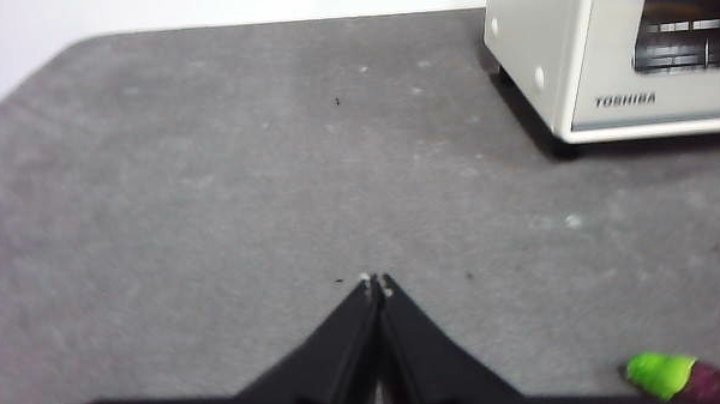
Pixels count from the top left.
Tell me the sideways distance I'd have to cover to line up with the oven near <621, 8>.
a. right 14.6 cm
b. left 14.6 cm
a
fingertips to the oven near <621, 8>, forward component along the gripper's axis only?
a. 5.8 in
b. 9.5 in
b
